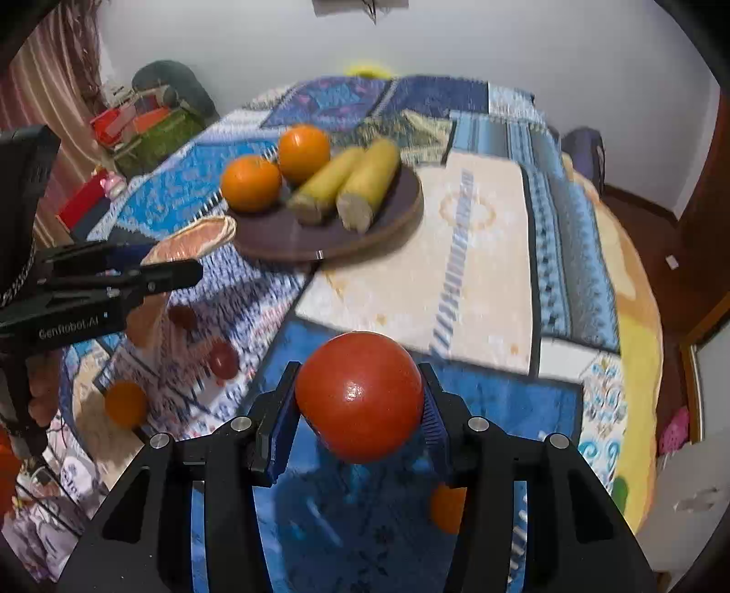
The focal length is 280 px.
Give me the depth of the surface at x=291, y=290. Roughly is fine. 209 mm
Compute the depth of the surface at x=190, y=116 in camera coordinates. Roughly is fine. 1146 mm
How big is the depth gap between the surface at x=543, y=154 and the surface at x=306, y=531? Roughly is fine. 194 mm
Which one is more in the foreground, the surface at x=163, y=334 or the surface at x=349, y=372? the surface at x=349, y=372
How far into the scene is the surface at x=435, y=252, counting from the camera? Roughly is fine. 216 mm
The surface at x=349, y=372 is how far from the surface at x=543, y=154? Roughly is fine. 429 mm
